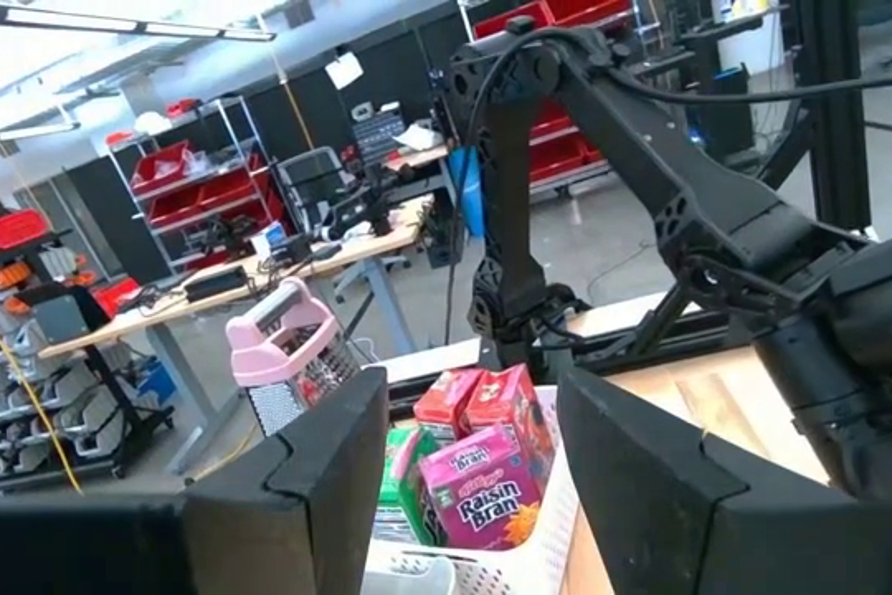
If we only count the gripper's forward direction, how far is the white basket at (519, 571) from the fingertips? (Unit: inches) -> Roughly 7in.
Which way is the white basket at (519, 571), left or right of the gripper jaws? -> right
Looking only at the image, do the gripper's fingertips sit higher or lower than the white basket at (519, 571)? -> Higher.
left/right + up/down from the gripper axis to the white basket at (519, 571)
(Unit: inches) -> 2in to the right, then 10in down.
